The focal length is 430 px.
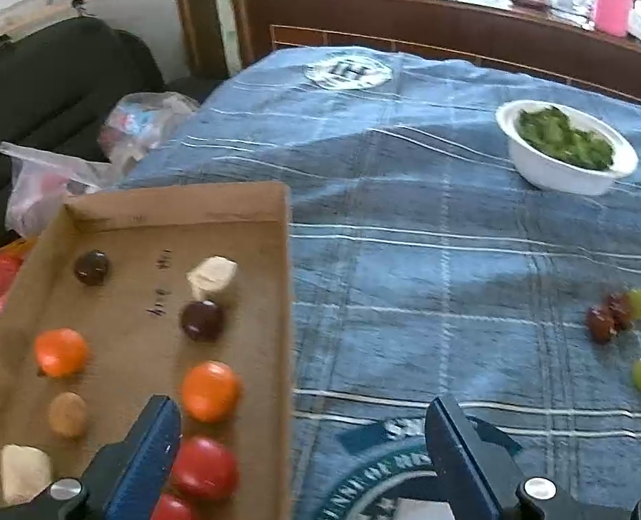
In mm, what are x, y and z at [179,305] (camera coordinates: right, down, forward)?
(-100, 32, 295)

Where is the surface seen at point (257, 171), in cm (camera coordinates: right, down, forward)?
(-5.8, -8.3, 39.6)

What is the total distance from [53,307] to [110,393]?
10.6 centimetres

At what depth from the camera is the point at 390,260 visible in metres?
0.326

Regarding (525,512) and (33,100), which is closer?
(525,512)

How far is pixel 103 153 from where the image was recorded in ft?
3.240

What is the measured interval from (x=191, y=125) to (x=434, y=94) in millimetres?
323

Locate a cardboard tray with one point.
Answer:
[279, 263]

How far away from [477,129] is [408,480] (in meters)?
0.376

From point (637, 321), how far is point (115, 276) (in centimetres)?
40.8

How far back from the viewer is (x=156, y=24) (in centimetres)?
132.8

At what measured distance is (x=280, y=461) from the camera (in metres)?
0.211

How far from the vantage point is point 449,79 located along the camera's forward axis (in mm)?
582

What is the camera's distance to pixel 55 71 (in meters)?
0.931

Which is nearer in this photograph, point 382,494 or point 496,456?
point 496,456

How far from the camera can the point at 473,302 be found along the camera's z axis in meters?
0.289

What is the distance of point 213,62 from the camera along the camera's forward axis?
1.381 meters

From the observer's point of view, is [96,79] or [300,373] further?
[96,79]
